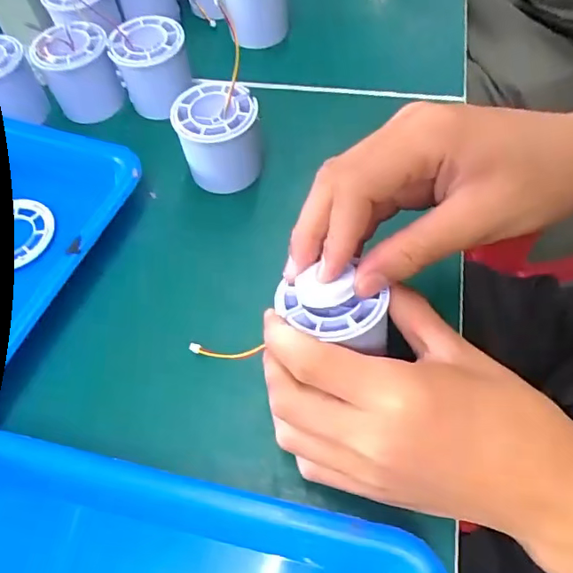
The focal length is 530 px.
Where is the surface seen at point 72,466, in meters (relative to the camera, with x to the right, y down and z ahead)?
(-0.103, 0.087, 0.254)

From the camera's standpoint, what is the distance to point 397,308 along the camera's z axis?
254 mm

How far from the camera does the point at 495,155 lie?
0.728ft

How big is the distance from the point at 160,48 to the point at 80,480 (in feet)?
0.94

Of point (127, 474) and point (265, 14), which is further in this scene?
point (265, 14)

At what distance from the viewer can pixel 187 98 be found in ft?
1.12

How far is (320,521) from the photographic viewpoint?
0.23 m

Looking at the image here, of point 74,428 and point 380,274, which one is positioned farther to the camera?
point 74,428

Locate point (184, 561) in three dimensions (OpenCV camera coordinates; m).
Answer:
(-0.049, 0.132, 0.253)

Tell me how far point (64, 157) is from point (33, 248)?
71 millimetres

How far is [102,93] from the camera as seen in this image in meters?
0.40

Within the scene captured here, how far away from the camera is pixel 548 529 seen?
0.22 m

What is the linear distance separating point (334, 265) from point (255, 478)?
0.12 meters

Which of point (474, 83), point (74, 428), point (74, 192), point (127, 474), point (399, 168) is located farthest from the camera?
point (474, 83)

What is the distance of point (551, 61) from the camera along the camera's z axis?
665 millimetres

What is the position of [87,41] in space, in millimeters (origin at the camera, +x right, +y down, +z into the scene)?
(-144, -178, 382)

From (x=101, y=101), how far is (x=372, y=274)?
0.913 ft

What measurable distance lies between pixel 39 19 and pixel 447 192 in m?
0.39

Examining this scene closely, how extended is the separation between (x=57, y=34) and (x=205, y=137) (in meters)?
0.17

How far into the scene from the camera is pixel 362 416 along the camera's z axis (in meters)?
0.22

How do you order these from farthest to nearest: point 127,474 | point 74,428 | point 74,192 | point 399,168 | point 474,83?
point 474,83 > point 74,192 > point 74,428 > point 127,474 > point 399,168

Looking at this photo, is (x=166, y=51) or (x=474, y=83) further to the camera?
(x=474, y=83)

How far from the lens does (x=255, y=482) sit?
10.60 inches
